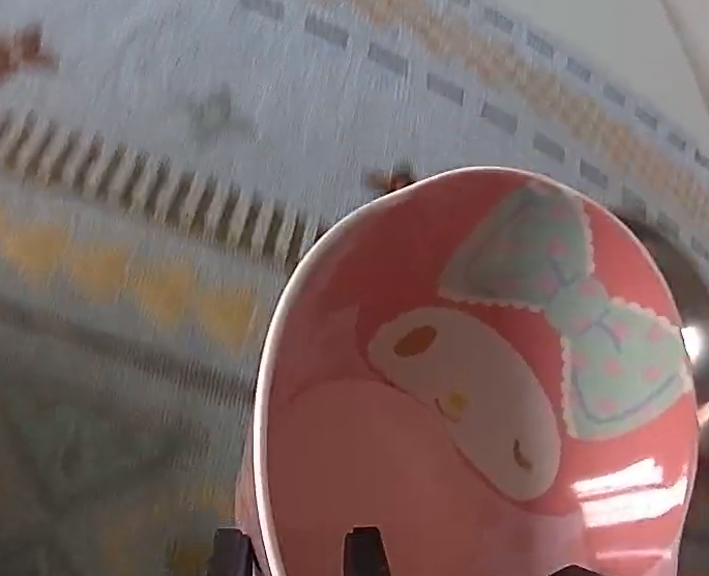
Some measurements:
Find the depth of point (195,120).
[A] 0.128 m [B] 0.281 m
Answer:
B
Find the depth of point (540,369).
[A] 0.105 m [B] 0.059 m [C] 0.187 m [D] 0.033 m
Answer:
C
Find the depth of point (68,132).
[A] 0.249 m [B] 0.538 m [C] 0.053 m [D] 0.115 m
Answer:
A
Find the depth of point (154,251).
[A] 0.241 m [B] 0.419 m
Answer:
A
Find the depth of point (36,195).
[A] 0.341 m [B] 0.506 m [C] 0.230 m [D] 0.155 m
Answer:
C
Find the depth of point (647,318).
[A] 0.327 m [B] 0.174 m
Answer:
B
